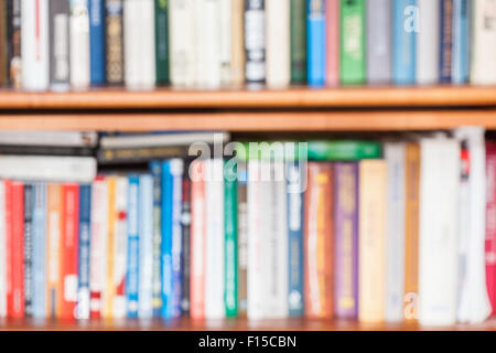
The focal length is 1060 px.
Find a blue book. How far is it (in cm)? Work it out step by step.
Position in the image: (171, 237)
Edges: (171, 318), (172, 159)
Size in pixels = sqrt((172 - 171)^2 + (318 - 159)^2) = 159 px
Real size ≈ 21.1 cm
Distance = focal length * real size / size in pixels = 1060 * 21.1 / 159 = 140.7 cm
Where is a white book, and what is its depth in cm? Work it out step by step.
Position in the image: (473, 228)
Edges: (473, 127), (473, 321)
Size in pixels = 321 - 127 = 194 px
Real size ≈ 25.5 cm
Distance = focal length * real size / size in pixels = 1060 * 25.5 / 194 = 139.3 cm
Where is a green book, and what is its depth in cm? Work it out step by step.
Position in the image: (230, 238)
Edges: (230, 161), (232, 317)
Size in pixels = sqrt((232 - 230)^2 + (317 - 161)^2) = 156 px
Real size ≈ 20.7 cm
Distance = focal length * real size / size in pixels = 1060 * 20.7 / 156 = 140.7 cm
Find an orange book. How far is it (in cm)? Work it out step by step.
Position in the image: (412, 228)
Edges: (410, 319), (412, 142)
Size in pixels = sqrt((412 - 410)^2 + (319 - 142)^2) = 177 px
Real size ≈ 23.2 cm
Distance = focal length * real size / size in pixels = 1060 * 23.2 / 177 = 138.9 cm
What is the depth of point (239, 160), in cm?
139.9
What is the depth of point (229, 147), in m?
1.419
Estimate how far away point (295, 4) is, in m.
1.359
